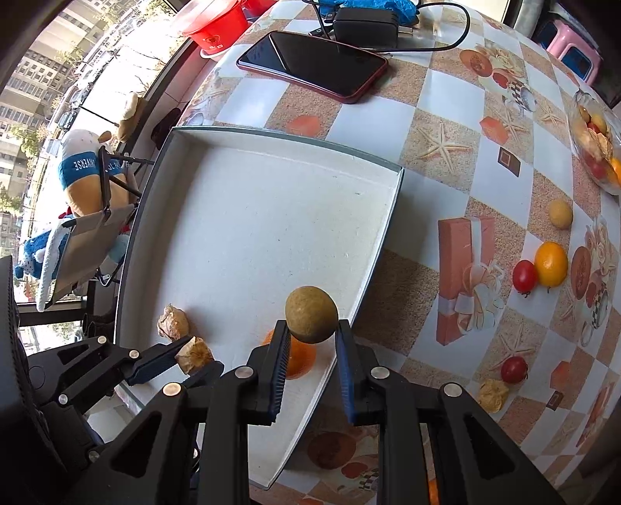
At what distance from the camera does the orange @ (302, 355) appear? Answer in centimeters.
The camera is 14.2 centimeters from the orange @ (302, 355).
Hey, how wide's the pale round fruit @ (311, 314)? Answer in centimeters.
2.4 centimeters
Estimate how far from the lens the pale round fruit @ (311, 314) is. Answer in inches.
4.0 inches or so.
